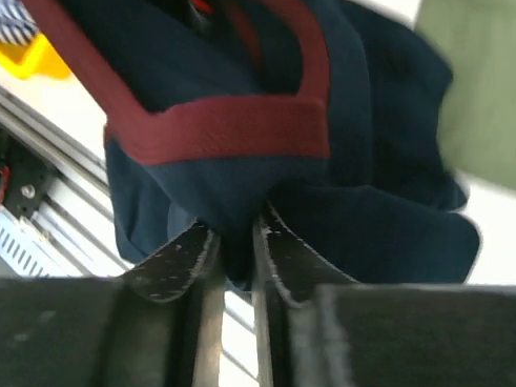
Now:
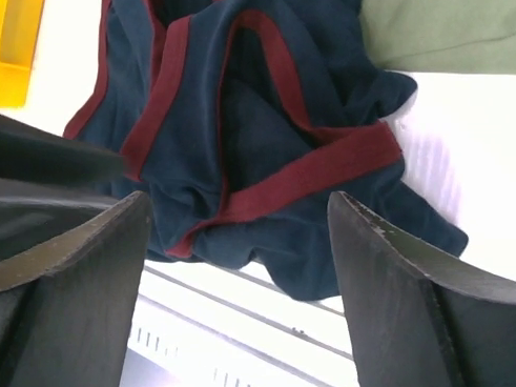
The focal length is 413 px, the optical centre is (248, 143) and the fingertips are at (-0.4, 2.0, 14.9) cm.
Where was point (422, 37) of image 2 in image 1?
[495, 151]
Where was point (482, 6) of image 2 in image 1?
out of view
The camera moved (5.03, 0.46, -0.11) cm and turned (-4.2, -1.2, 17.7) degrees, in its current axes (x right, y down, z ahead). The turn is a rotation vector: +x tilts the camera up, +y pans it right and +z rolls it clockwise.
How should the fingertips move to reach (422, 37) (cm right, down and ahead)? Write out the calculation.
Same point in image 1: (495, 151)
Lens distortion: small
With the camera's turn undone = (495, 151) rotated by (4.2, 1.2, -17.7) degrees = (495, 43)
Parallax in x = 495 − 422 = 73 px
Pixels from centre = 495 − 248 = 247 px
Depth = (focal length × move right − pixels from centre × move ahead) ÷ parallax = (413 × 5.03 − 247 × (-0.11)) ÷ 73 = (2077.39 − (-27.17)) ÷ 73 = 2104.56 ÷ 73 = 28.8 cm
Right of the camera = (x − centre x) × depth ÷ focal length = (422 − 248) × 28.8 ÷ 413 = 12.1 cm
Down from the camera = (y − centre y) × depth ÷ focal length = (37 − 143) × 28.8 ÷ 413 = -7.4 cm
Offset = (right, down, depth) − fingertips = (12.1, -7.4, 28.8) − (-0.4, 2.0, 14.9) = (12.5, -9.4, 13.9) cm
Would the fingertips close on that exact spot? no
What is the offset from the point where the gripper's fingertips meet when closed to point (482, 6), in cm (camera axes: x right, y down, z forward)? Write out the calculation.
Same point in image 1: out of view, so can't triangulate
Depth by eye ≈ 26.5 cm
Right of the camera ≈ 15.2 cm
Down from the camera ≈ -8.9 cm
Offset = (right, down, depth) − fingertips = (15.2, -8.9, 26.5) − (-0.4, 2.0, 14.9) = (15.6, -10.9, 11.6) cm
Would the fingertips close on that exact spot? no
